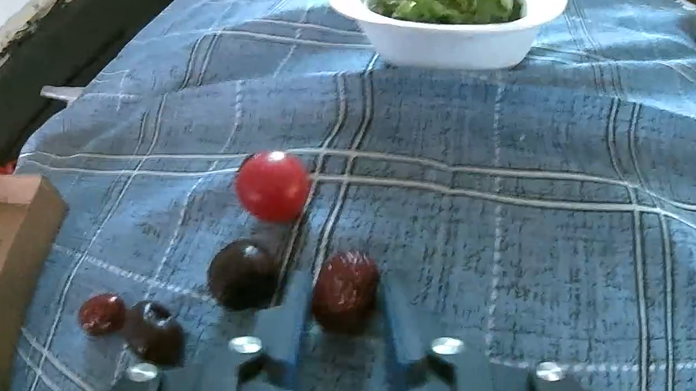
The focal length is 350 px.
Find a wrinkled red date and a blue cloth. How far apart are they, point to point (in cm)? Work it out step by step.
Wrinkled red date: at (346, 287), depth ≈ 11.6 cm
Blue cloth: at (587, 207), depth ≈ 12.7 cm
Difference across the image ≈ 11.2 cm
Depth difference = 12.7 − 11.6 = 1.1 cm
Straight-line distance = √(difference across the image² + depth difference²) = √(11.2² + 1.1²) = 11.3 cm
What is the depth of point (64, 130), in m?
0.27
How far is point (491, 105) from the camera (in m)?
0.17
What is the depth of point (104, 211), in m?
0.20
